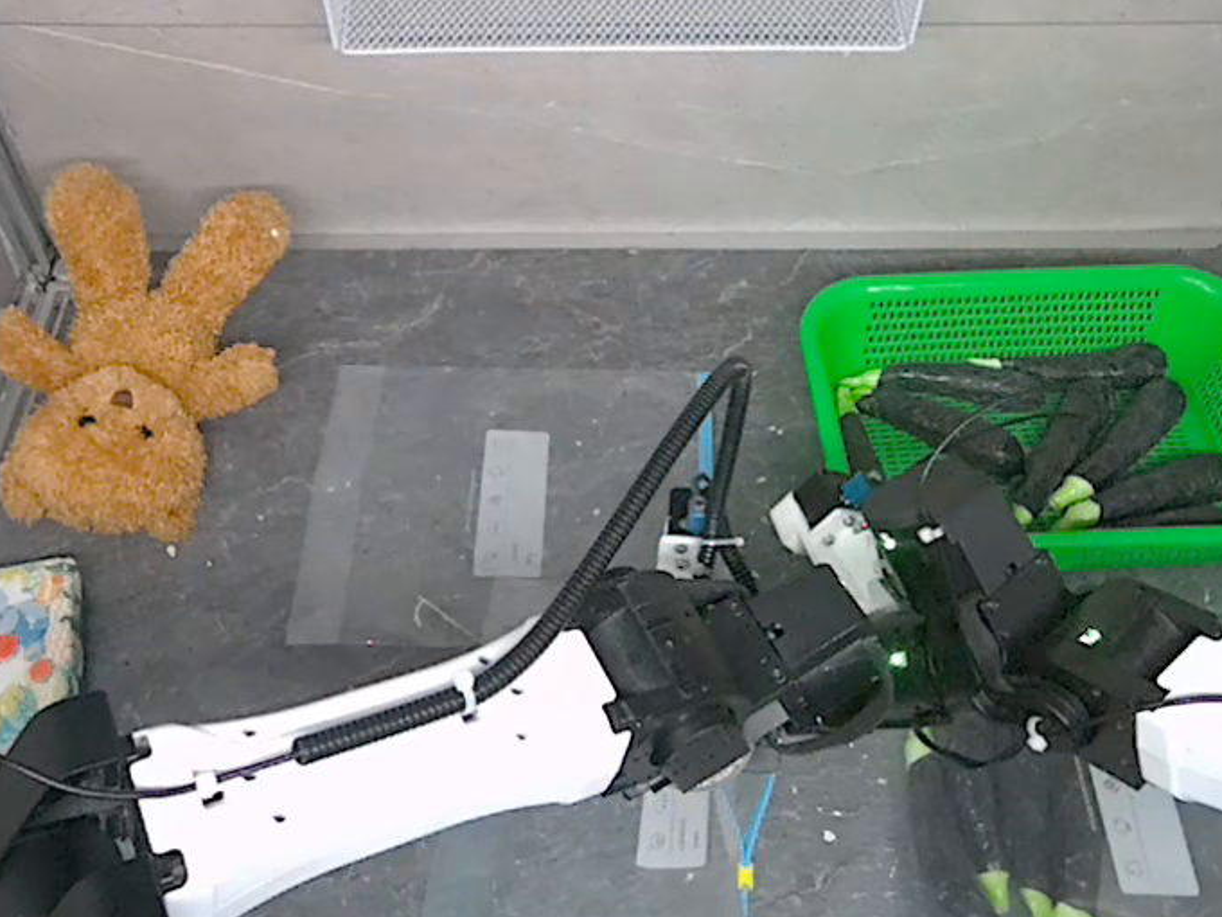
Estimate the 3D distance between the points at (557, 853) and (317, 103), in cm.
65.9
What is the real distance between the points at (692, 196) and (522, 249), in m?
0.168
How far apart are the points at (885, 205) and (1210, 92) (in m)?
0.294
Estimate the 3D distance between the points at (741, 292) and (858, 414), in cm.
18.3
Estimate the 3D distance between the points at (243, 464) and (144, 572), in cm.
11.7
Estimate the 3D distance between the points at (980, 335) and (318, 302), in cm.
58.5
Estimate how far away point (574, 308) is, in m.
1.191
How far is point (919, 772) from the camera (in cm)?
88.4
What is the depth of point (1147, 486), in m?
1.019
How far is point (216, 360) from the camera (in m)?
1.067
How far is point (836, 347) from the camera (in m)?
1.064
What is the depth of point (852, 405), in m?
1.079
